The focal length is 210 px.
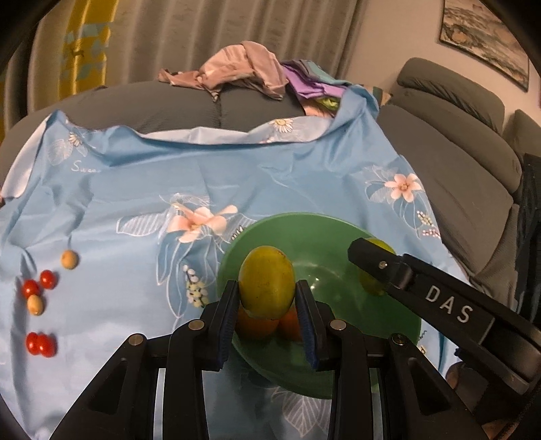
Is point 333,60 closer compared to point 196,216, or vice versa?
point 196,216

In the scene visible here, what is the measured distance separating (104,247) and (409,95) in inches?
44.69

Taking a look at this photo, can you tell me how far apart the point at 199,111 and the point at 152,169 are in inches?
8.02

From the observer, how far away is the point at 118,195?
1.026 ft

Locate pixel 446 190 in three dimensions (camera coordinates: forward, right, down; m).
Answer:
(0.469, 0.556, -0.132)

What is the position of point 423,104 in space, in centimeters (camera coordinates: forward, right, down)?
(57.3, 64.8, -53.9)

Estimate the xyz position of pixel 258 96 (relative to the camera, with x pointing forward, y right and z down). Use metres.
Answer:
(0.516, -0.032, -0.397)

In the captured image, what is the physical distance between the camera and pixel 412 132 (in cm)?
57.2

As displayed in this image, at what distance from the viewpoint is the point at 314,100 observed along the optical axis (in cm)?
57.8

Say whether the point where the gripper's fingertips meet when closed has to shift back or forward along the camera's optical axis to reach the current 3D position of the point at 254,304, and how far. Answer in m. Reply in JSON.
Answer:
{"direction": "back", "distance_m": 0.027}

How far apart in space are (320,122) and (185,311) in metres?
0.58

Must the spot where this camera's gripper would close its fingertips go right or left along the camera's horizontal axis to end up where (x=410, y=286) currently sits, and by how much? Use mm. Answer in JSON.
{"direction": "right", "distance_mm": 56}

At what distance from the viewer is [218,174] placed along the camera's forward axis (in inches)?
16.50

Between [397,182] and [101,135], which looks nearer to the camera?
[101,135]

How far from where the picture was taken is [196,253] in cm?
23.0

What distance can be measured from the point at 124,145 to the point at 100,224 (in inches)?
10.55

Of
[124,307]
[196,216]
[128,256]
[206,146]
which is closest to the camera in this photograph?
[124,307]

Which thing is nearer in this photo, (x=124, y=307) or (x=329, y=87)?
(x=124, y=307)

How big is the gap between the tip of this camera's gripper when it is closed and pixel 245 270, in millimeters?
28

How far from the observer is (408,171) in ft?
1.66

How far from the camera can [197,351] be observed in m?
0.07

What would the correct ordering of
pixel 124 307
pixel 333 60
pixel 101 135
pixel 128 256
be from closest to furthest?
pixel 124 307
pixel 128 256
pixel 101 135
pixel 333 60

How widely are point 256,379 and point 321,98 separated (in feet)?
2.24

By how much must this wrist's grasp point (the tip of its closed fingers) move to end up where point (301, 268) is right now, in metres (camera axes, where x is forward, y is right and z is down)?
(0.141, 0.043, 0.014)

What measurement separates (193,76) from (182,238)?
54.9 cm

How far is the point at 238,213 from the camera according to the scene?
0.30 m

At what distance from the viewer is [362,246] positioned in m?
0.13
